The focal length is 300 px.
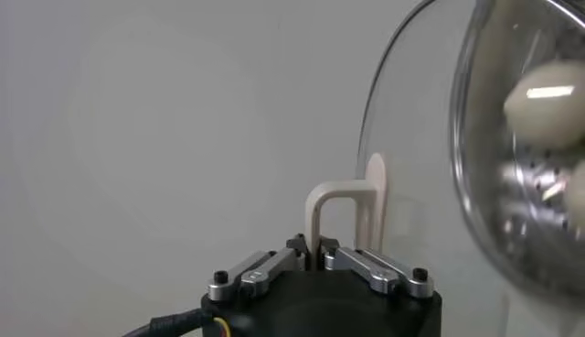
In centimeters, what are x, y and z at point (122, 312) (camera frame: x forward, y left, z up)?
(63.5, 37.1, -30.1)

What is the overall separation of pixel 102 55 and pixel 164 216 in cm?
33.5

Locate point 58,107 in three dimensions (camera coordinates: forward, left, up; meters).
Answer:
(0.602, 0.481, 0.129)

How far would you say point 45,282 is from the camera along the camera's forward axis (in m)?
0.64

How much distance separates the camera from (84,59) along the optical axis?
1.919ft

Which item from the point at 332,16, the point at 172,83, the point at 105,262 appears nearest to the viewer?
the point at 332,16

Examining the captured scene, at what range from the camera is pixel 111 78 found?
0.58 metres

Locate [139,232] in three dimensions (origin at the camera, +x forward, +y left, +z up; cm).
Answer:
(61.0, 31.9, -12.4)

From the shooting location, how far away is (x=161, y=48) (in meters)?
0.56

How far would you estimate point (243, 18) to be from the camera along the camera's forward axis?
0.54 meters

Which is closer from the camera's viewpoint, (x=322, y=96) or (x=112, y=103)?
(x=322, y=96)

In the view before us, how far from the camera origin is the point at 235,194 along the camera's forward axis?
0.58 m

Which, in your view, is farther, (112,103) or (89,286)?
(89,286)

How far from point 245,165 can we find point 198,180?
3.90 inches

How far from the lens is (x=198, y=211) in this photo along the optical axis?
1.947 ft

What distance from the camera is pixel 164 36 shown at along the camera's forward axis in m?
0.56

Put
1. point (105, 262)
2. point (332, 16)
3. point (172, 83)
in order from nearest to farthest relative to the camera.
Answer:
point (332, 16)
point (172, 83)
point (105, 262)

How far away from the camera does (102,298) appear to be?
63.6 cm

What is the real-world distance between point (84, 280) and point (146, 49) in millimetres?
497

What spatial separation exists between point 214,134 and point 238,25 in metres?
0.20

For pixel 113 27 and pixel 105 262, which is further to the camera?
pixel 105 262

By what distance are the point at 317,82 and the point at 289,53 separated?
72 mm
